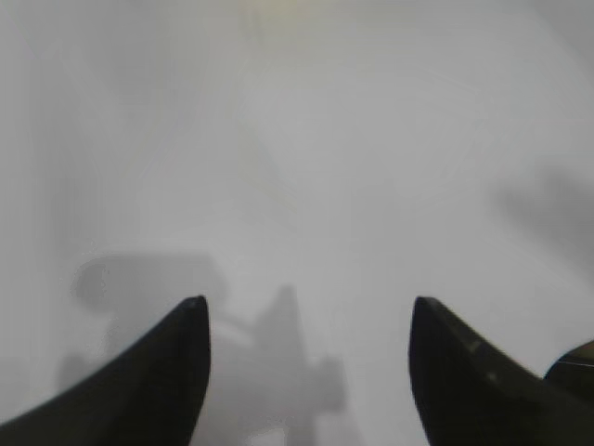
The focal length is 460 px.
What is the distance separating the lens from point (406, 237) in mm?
267

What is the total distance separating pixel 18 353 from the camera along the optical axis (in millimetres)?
259

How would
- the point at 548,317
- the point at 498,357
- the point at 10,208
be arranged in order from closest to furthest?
the point at 498,357 → the point at 548,317 → the point at 10,208

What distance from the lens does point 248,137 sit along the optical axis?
0.303m

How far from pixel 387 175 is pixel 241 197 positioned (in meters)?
0.092

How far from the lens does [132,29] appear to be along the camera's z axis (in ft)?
1.152

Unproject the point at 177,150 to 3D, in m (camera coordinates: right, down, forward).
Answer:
(-0.079, -0.038, 0.304)

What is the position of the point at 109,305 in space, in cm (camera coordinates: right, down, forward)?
(-10.9, 5.6, 26.5)

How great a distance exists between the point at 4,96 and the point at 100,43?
79 millimetres

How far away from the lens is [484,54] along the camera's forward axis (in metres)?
0.314

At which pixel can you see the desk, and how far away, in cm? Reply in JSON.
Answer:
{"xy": [353, 139], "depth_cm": 29.6}

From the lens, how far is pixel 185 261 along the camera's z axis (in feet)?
0.893

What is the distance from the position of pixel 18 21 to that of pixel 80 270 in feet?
0.735

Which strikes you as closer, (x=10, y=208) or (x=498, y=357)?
(x=498, y=357)

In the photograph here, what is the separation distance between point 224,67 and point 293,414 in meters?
0.233

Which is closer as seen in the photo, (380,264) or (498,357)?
(498,357)

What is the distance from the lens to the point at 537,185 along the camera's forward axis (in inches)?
10.76

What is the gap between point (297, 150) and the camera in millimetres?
296
